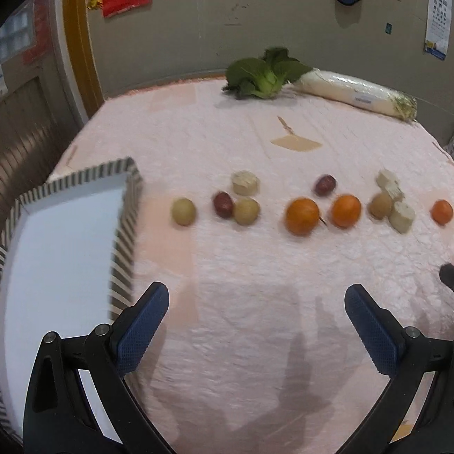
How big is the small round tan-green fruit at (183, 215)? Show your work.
Physical span: about 2.6 cm
Edges: (183, 197), (183, 226)
Span in the image = 226 - 197 = 29 px
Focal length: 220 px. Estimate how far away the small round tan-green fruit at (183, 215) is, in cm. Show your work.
Depth = focal length * physical span / span in the image = 220 * 2.6 / 29 = 19.7 cm
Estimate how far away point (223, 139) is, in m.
0.28
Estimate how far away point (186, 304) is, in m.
0.15
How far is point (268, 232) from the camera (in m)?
0.20
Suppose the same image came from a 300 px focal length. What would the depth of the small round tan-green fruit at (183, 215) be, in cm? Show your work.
Depth = focal length * physical span / span in the image = 300 * 2.6 / 29 = 26.9 cm
